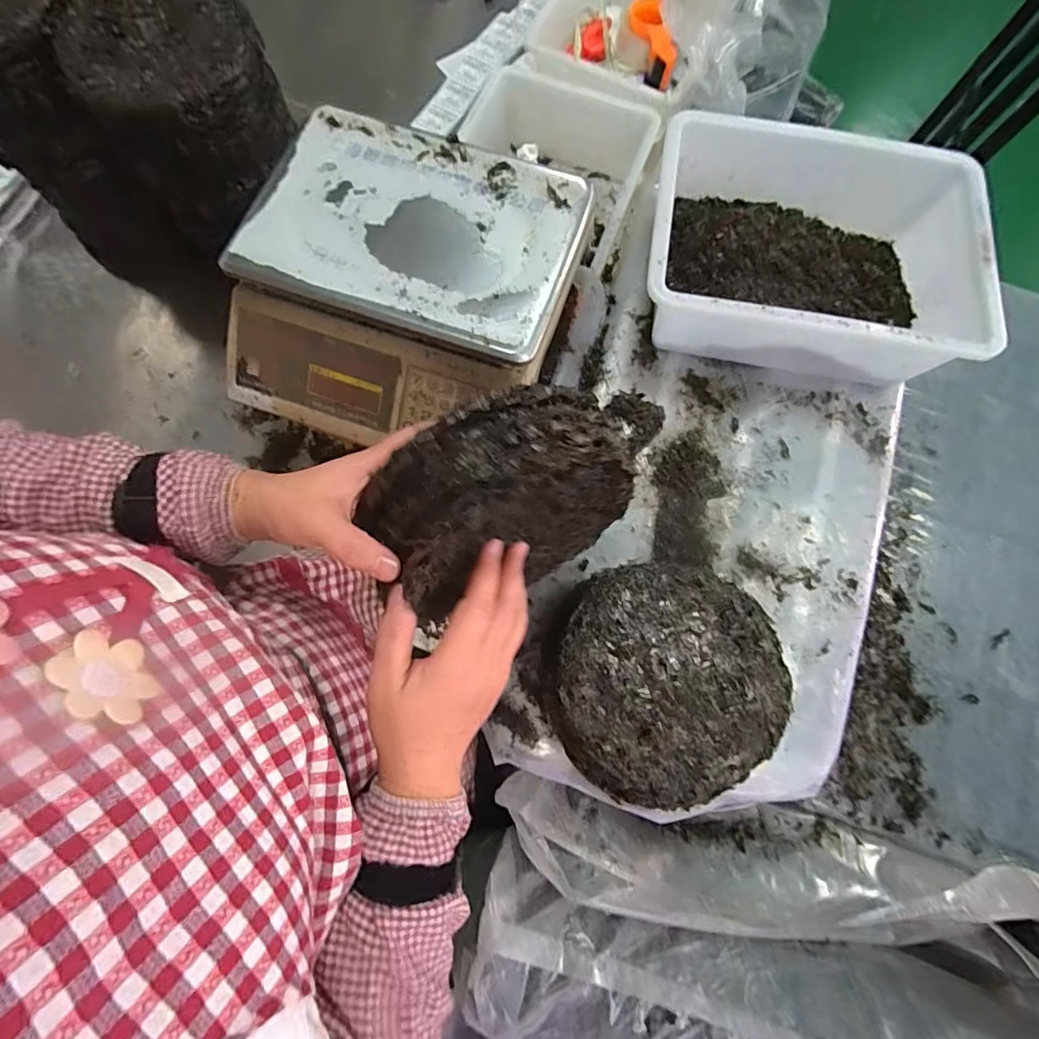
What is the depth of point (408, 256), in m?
0.48
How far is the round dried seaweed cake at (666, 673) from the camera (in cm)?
47.3
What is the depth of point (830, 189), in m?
0.53
